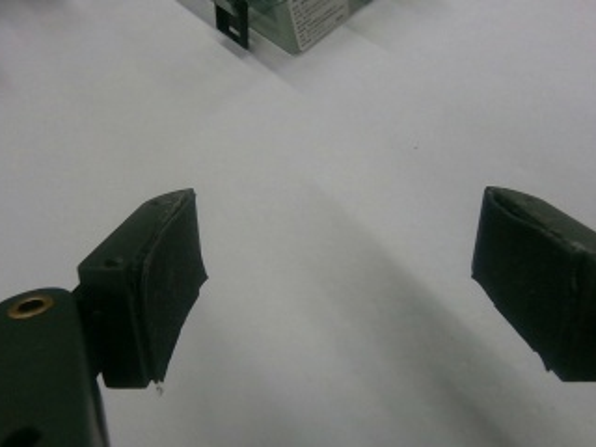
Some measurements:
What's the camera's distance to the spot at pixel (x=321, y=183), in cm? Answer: about 16.9 cm
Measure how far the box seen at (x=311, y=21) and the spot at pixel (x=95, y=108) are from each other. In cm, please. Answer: about 13.0 cm
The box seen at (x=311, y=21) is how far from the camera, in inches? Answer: about 7.9 in
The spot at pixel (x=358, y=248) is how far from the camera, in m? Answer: about 0.151 m
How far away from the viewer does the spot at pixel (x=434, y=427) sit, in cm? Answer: about 11.6 cm
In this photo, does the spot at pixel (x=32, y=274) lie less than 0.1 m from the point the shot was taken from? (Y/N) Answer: N
